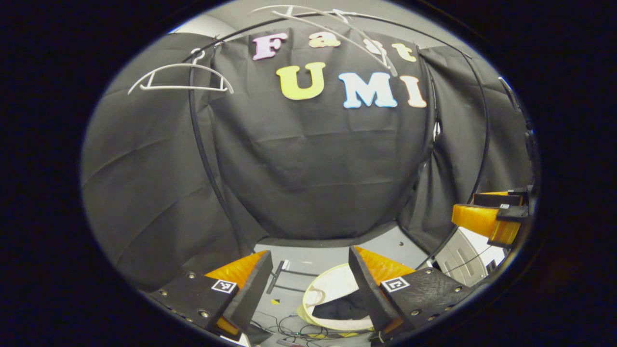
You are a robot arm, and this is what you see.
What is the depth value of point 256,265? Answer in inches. 4.0 inches
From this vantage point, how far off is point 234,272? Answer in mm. 85 millimetres
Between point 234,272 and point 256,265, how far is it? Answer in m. 0.021 metres
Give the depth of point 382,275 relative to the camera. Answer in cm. 7.6 centimetres
